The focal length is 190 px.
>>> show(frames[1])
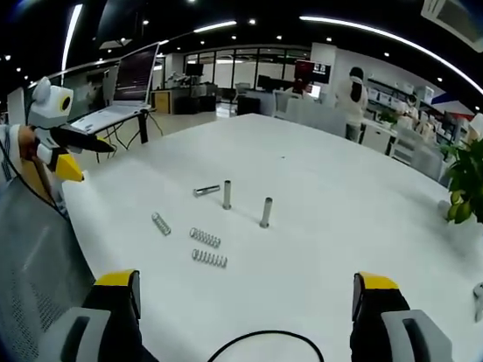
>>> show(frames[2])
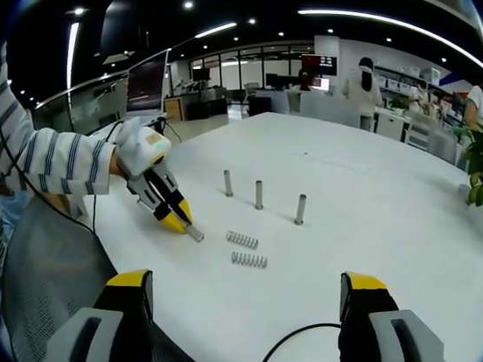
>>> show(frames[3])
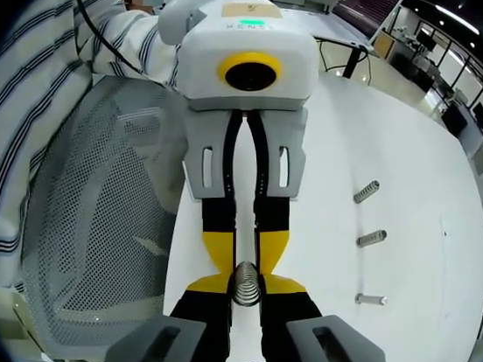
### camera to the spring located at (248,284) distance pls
Around 3.9 inches.

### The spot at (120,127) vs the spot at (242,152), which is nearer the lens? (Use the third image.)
The spot at (120,127).

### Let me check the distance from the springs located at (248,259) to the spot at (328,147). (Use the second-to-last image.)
Around 21.8 inches.

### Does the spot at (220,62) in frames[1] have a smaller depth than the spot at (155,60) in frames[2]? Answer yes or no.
No.

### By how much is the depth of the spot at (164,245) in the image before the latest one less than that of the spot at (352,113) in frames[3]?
3.2 inches.

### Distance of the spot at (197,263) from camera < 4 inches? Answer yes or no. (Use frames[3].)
No.

